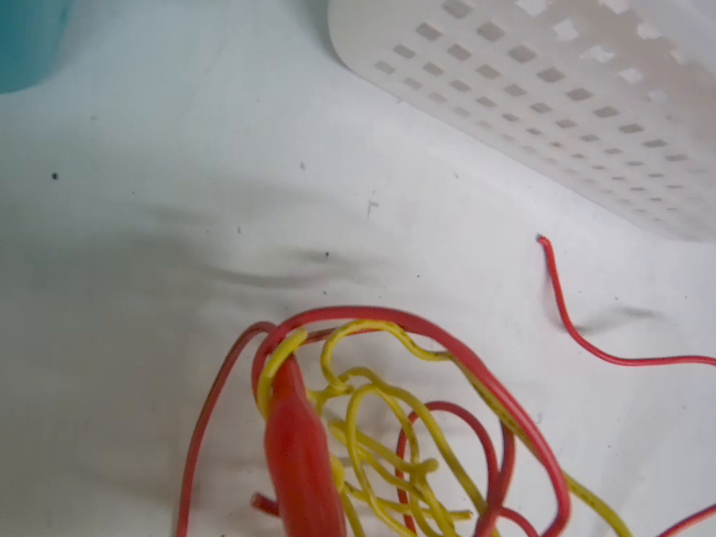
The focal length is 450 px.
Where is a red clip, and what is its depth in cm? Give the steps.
Location: (309, 464)
Edge pixels: (273, 482), (331, 469)
Apparent size = sqrt((331 - 273)^2 + (482 - 469)^2) = 59 px
Actual size ≈ 1.2 cm
Depth = focal length * actual size / apparent size = 450 * 1.2 / 59 = 9.2 cm
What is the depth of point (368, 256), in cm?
16.3
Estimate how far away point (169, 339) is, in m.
0.14
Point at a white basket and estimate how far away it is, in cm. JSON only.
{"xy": [685, 110], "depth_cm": 11.3}
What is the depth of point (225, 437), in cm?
14.1
